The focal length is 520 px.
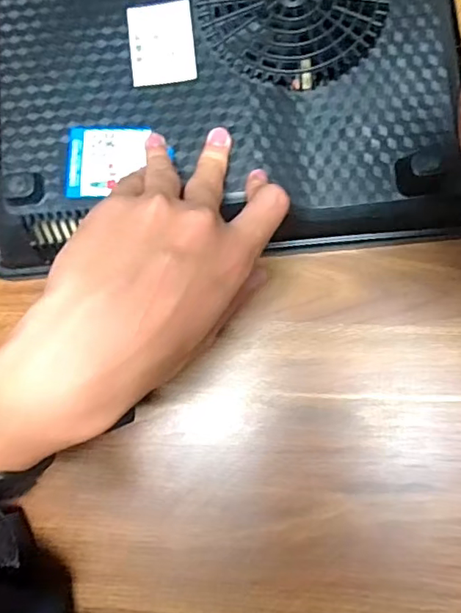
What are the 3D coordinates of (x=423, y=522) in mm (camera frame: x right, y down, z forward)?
(125, 139, 336)

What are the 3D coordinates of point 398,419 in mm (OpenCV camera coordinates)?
(112, 75, 344)

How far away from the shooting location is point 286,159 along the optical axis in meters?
0.326

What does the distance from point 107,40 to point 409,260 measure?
0.248m

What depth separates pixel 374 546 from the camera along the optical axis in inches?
13.30

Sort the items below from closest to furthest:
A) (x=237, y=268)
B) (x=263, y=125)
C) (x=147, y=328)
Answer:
1. (x=147, y=328)
2. (x=237, y=268)
3. (x=263, y=125)

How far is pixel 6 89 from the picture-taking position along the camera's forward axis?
342 millimetres

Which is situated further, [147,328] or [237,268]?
[237,268]

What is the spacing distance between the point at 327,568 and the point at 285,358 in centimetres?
13.7

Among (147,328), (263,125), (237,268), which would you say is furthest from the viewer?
(263,125)

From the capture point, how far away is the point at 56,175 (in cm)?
33.5

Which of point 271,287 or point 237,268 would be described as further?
point 271,287

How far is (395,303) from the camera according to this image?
35.0 cm

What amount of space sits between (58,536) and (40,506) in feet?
0.077

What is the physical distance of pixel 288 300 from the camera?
358mm

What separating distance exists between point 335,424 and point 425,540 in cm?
9.1

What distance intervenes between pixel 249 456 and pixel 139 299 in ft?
0.577

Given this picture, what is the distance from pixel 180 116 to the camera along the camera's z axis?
12.94 inches

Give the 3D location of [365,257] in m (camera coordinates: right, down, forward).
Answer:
(0.093, -0.034, 0.354)

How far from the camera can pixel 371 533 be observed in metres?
0.339

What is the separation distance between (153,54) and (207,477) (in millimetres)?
281

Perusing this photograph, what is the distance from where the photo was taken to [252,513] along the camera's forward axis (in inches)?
13.80
